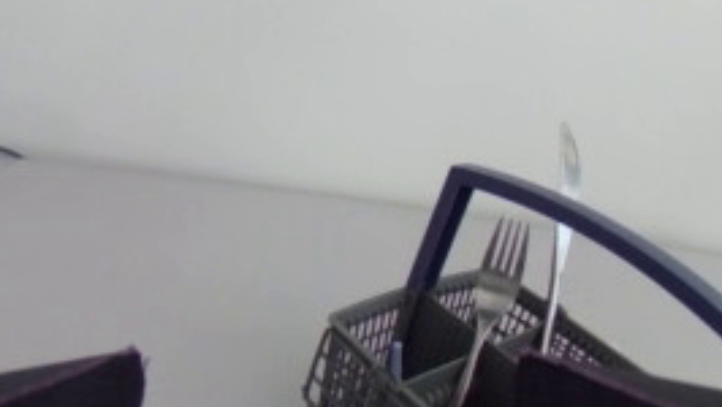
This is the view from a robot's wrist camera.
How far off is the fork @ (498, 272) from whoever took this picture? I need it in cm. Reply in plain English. It's about 36.5 cm away.
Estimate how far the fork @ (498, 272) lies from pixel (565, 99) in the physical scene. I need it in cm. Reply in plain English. approx 46.6 cm
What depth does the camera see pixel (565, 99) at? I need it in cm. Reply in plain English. Pixel (565, 99) sits about 75.6 cm away.
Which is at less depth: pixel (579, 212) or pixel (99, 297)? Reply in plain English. Pixel (579, 212), I think.
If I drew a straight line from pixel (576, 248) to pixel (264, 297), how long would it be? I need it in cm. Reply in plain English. Straight line: 43.2 cm.
